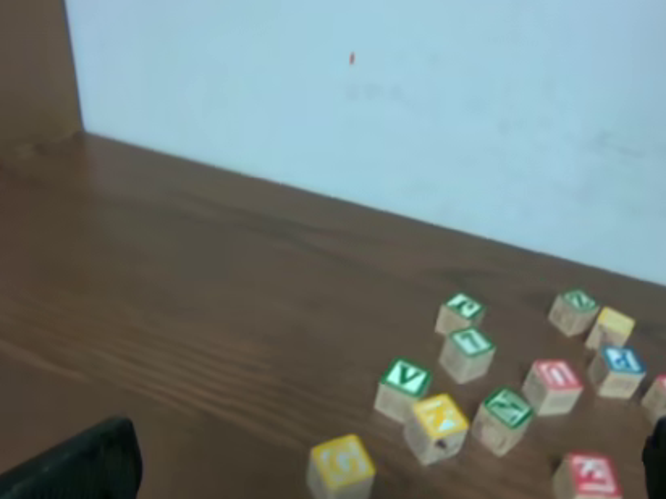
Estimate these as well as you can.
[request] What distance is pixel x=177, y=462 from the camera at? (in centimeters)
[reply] 33.3 cm
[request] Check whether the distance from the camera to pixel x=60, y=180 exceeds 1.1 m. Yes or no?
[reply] no
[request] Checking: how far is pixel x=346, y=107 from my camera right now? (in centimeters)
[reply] 60.0 cm
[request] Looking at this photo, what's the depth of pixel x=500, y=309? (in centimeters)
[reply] 50.1 cm
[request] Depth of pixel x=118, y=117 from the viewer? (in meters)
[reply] 0.708 m
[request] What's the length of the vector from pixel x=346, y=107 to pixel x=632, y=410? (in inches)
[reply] 16.6 in
